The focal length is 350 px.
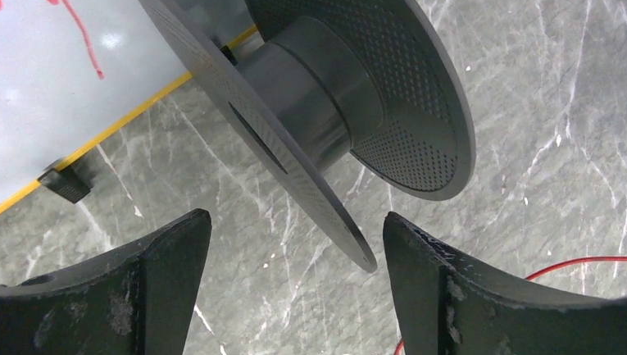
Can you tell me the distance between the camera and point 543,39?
0.37 m

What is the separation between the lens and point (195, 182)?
0.983 ft

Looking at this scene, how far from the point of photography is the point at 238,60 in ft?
0.93

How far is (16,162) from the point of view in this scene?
0.21m

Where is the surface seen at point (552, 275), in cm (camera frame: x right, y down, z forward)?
(26.5, 10.8, 39.2)

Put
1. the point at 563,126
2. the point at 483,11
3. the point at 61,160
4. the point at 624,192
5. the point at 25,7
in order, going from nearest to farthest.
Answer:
the point at 25,7
the point at 61,160
the point at 483,11
the point at 563,126
the point at 624,192

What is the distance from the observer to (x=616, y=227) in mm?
409

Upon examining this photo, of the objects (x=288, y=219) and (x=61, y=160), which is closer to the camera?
(x=61, y=160)

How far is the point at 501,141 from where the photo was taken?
0.37 m

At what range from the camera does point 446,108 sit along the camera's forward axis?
14.9 cm

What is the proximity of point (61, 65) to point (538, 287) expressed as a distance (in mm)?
242

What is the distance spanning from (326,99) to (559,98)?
32.8cm

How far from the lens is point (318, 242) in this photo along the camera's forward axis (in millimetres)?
328

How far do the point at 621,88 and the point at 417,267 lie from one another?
45.2cm

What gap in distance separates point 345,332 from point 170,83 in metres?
0.27

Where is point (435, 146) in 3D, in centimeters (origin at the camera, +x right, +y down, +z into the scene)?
(6.0, -1.5, 17.5)

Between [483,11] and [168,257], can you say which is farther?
[483,11]

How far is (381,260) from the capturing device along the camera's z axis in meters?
0.34

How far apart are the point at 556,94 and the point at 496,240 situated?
170 millimetres

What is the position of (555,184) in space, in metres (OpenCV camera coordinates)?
(0.263, 0.008, 0.385)

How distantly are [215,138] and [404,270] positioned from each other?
227mm

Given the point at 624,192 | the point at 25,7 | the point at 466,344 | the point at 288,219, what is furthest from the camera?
the point at 624,192

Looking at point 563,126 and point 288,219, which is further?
point 563,126
